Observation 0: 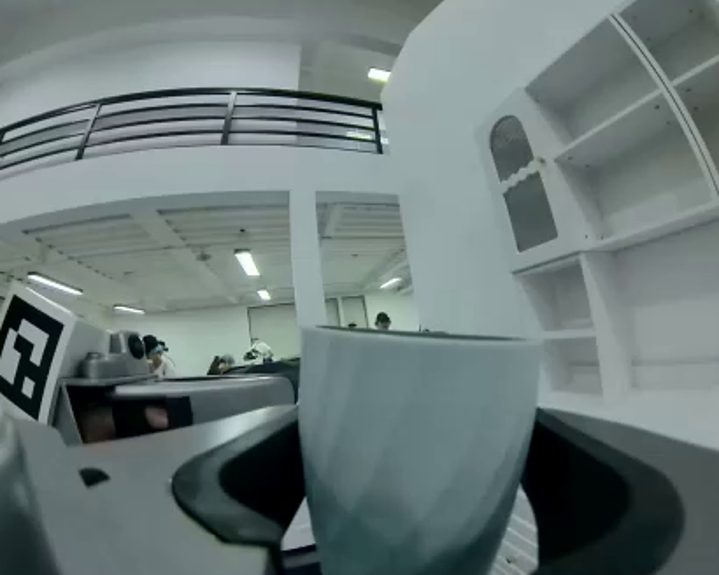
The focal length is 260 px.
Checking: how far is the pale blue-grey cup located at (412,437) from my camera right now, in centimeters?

7

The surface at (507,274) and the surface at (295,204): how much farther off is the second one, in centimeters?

99

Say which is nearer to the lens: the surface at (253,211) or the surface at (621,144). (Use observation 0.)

surface at (621,144)

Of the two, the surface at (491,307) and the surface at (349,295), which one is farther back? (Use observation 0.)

surface at (349,295)

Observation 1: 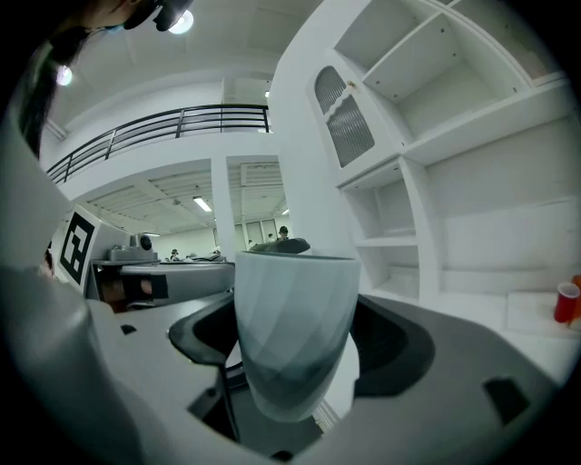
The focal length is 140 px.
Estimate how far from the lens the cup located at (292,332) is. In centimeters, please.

7

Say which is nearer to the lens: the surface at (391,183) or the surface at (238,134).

surface at (391,183)

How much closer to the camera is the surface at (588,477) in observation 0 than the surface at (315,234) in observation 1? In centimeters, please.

125

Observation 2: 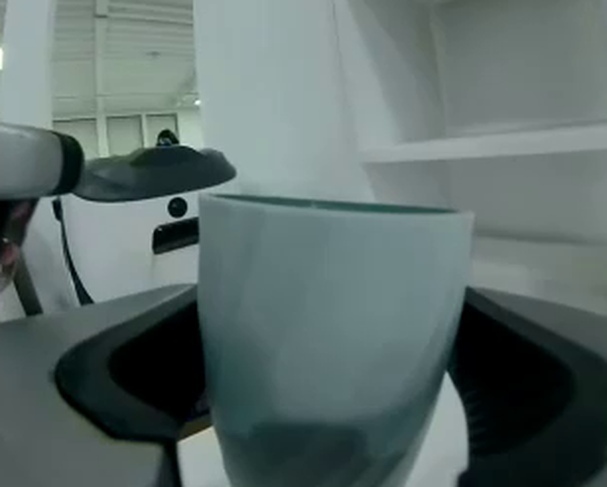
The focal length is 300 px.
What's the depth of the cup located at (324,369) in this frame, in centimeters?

6

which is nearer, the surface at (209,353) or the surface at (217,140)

surface at (209,353)

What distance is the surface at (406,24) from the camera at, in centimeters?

33

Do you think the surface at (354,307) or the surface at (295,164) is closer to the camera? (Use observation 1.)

surface at (354,307)

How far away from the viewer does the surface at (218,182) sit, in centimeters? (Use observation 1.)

163

